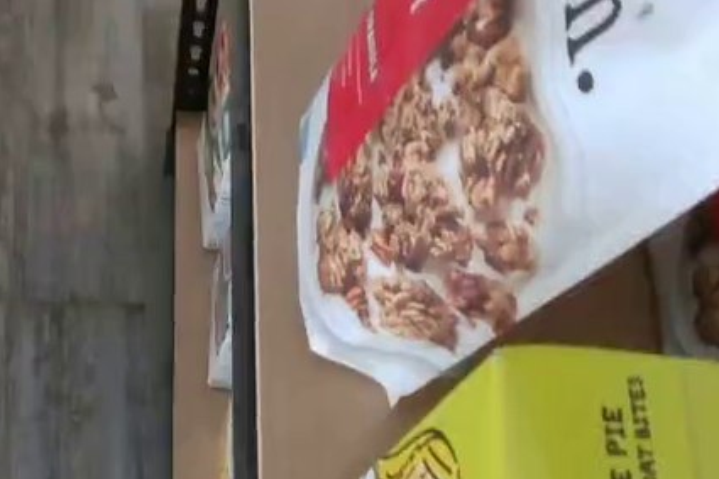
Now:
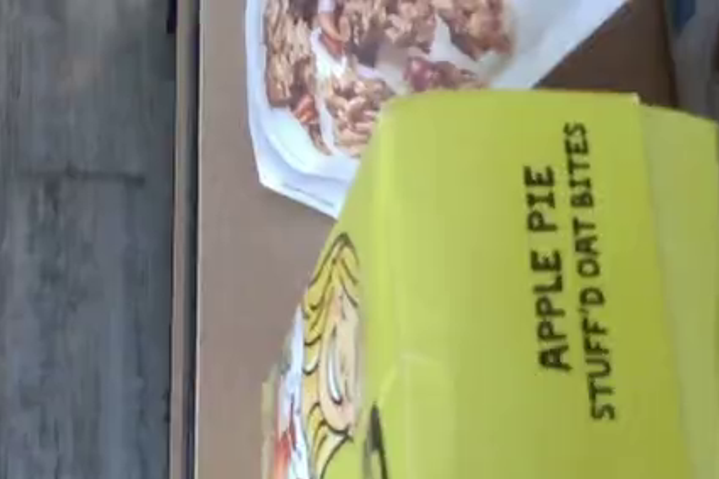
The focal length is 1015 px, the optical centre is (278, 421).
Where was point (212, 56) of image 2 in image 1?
[266, 244]
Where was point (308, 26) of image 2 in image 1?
[361, 236]
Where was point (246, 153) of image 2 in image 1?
[295, 322]
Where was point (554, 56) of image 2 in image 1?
[570, 280]
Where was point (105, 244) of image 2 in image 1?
[106, 367]
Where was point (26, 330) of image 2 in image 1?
[30, 450]
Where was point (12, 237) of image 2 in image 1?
[18, 362]
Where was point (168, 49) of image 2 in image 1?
[164, 188]
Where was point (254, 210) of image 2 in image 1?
[305, 372]
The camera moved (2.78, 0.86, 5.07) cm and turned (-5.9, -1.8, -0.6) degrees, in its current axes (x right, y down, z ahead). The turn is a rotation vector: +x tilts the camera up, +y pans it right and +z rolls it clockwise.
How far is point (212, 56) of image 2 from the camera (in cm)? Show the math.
Match in image 1: (266, 244)
Lens distortion: small
Corrected for the turn = (266, 244) rotated by (5.9, 1.8, 0.6) degrees = (300, 134)
Parallax in x = 300 - 212 = 88 px
Pixels from centre = 300 - 278 = 22 px
Depth = (focal length * move right - pixels from centre * move ahead) / parallax = (1015 * 2.78 - 22 * 5.07) / 88 = (2821.7 - 111.54) / 88 = 2710.16 / 88 = 30.8 cm
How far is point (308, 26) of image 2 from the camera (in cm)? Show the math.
Match in image 1: (361, 236)
Lens distortion: small
Corrected for the turn = (361, 236) rotated by (5.9, 1.8, 0.6) degrees = (398, 126)
Parallax in y = 126 - 26 = 100 px
Pixels from centre = 126 - 421 = -295 px
Depth = (focal length * move down - pixels from centre * move ahead) / parallax = (1015 * 0.86 - (-295) * 5.07) / 100 = (872.9 - (-1495.65)) / 100 = 2368.55 / 100 = 23.7 cm
